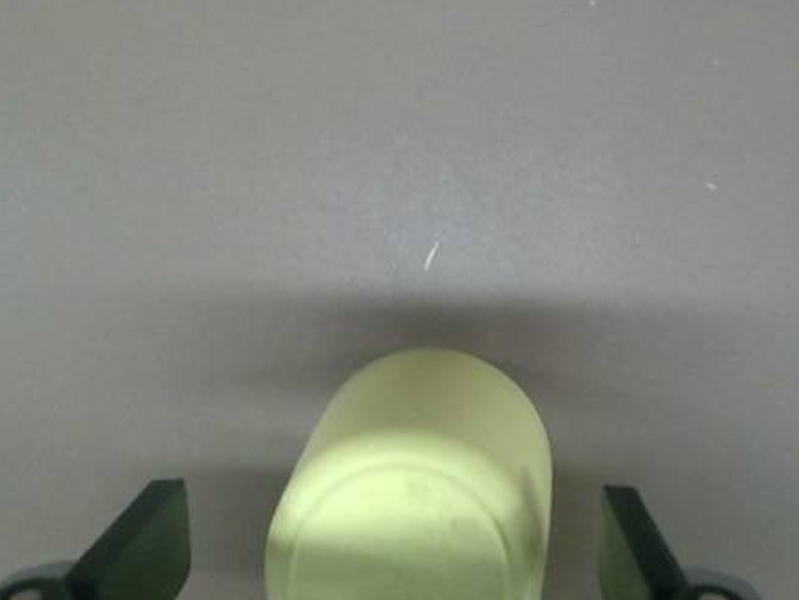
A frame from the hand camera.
Work out how far the gripper fingertips are from the mint cup at (408,533).
1. 2.7 cm 2. 0.8 cm 3. 0.4 cm 4. 1.4 cm
=> 1
